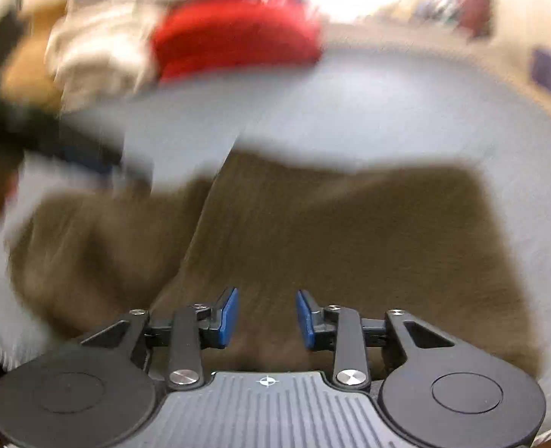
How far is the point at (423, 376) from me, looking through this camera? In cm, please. 5.4
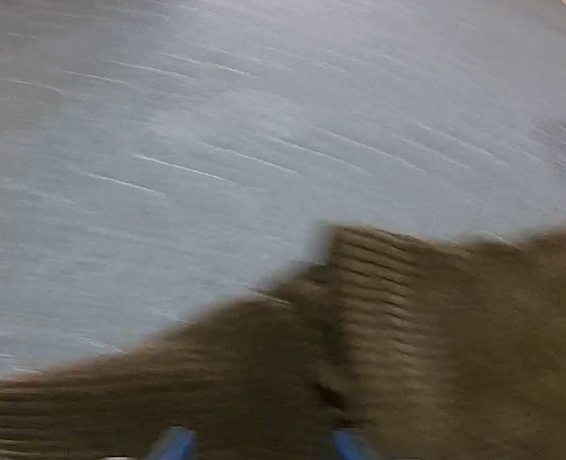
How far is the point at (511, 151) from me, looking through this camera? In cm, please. 53.9
